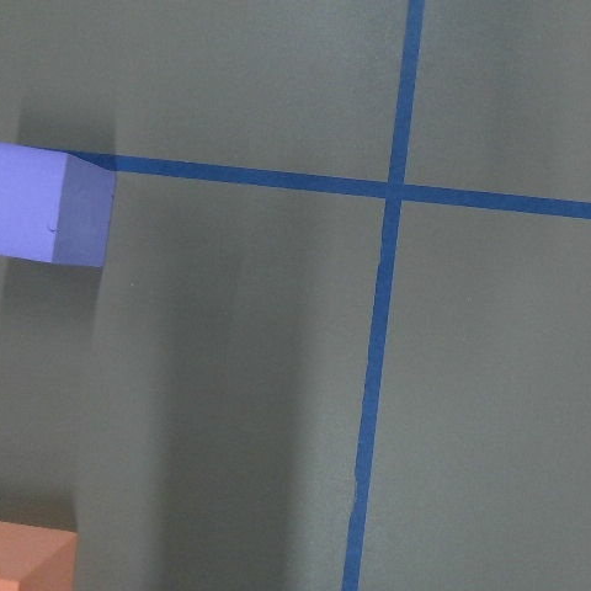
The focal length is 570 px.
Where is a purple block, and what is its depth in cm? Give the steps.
Location: (35, 203)
Opposite edges: (23, 257), (39, 149)
Apparent size = sqrt((39 - 23)**2 + (257 - 149)**2) = 109 px
Physical size ~ 6.0 cm
Distance from the camera = focal length * physical size / apparent size = 570 * 6.0 / 109 = 31.4 cm
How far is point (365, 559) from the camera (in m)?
0.362
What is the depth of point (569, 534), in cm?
35.8
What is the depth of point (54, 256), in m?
0.309
